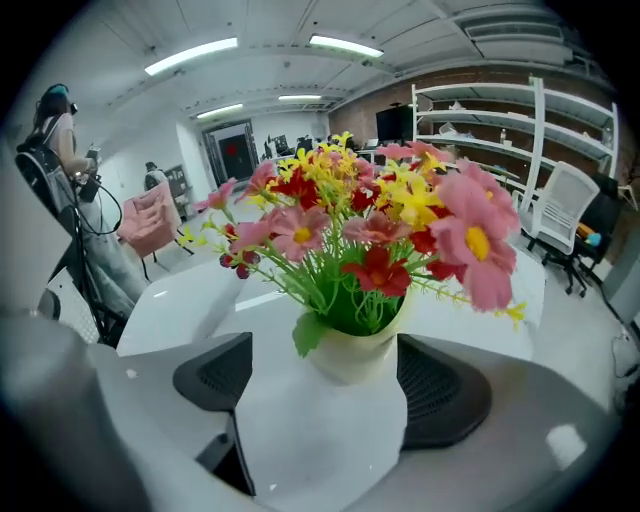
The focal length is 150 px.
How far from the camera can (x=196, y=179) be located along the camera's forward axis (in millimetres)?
2961

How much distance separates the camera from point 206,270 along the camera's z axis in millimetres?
312

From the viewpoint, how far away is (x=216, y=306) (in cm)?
22.6

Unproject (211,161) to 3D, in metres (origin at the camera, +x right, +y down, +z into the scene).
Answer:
(-4.015, -3.672, 4.242)

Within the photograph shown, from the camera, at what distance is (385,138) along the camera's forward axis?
2765 millimetres

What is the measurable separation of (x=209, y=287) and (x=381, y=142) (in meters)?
4.433

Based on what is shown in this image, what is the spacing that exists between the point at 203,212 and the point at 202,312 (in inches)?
157.21

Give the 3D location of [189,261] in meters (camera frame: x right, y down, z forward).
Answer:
(-1.317, 0.004, 1.238)

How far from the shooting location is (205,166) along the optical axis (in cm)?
372.8

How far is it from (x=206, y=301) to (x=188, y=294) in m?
0.067

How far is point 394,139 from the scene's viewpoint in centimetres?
260.5

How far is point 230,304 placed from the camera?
8.99 inches

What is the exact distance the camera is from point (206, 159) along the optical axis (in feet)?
12.606

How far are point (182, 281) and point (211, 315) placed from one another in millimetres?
175
